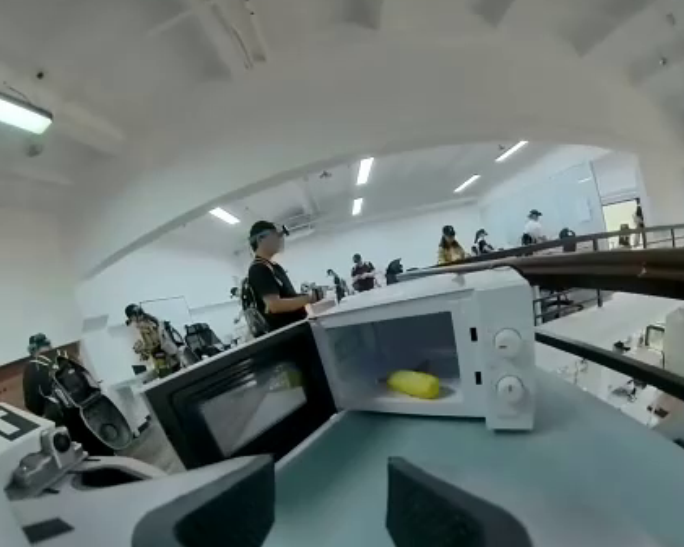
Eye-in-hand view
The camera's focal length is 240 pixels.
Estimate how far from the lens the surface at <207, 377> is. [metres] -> approx. 0.33 meters
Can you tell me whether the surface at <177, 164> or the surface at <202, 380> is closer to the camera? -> the surface at <202, 380>
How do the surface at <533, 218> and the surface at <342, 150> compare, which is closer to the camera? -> the surface at <342, 150>
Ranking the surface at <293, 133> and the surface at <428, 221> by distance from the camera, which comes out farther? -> the surface at <428, 221>
